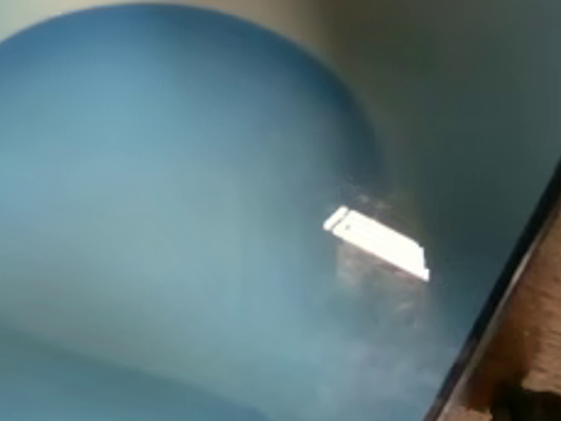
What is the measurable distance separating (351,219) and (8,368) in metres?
0.04

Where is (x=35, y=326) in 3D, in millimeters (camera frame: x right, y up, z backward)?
(-28, -13, -88)

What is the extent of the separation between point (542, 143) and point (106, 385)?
55mm

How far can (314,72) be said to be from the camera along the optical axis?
70 mm

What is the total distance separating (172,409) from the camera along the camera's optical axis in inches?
3.92

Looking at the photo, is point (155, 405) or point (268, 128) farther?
point (155, 405)

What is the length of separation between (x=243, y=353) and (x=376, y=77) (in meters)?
0.04

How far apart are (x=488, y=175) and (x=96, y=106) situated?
0.04 m

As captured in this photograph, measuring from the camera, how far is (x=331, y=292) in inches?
3.52

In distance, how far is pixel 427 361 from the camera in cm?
10.0

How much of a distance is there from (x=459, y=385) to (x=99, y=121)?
0.194 feet

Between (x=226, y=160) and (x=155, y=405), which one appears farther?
(x=155, y=405)

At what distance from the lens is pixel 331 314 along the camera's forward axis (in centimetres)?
9.2

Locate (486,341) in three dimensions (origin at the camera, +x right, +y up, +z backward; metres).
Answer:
(0.023, -0.015, -0.100)

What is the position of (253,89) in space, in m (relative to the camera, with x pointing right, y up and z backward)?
(-0.003, 0.011, -0.071)

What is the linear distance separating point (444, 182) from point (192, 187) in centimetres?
2.5

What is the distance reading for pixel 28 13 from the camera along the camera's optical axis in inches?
2.48

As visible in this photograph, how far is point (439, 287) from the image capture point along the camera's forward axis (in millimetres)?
92

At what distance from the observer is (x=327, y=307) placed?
0.09 metres

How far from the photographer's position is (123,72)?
0.07 meters
